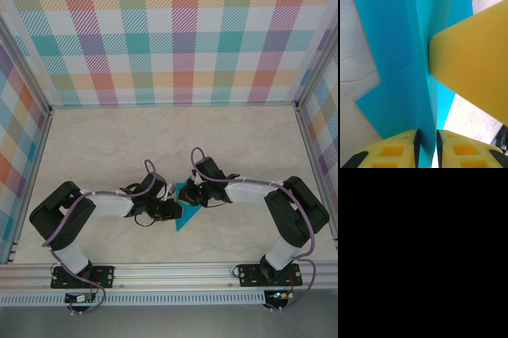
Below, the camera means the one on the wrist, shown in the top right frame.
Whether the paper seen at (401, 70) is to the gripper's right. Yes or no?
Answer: No.
